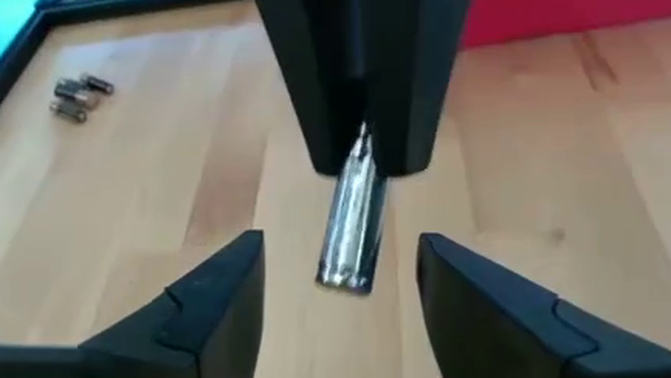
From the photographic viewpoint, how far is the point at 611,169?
12.75 inches

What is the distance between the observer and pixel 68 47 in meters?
0.508

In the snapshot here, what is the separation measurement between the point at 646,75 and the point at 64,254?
42.6 cm

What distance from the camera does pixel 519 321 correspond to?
6.9 cm

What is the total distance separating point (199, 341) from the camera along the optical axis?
2.43 inches

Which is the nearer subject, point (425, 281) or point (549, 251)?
point (425, 281)

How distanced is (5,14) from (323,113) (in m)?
3.141

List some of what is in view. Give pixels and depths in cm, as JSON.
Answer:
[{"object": "silvery battery", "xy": [352, 220], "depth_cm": 9.3}]

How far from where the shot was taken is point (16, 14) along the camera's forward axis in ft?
8.121

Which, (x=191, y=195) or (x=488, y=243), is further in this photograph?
(x=191, y=195)

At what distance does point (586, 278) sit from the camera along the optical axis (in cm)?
28.3

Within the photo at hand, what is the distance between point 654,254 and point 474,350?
0.254 meters

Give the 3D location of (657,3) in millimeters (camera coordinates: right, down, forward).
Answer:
(236, -137, 391)

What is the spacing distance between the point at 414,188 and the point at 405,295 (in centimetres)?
7.6

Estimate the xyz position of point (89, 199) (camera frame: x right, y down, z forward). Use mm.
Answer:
(-188, 8, 365)

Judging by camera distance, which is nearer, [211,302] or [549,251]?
[211,302]

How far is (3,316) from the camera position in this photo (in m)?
0.310

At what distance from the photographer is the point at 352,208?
9.4 cm
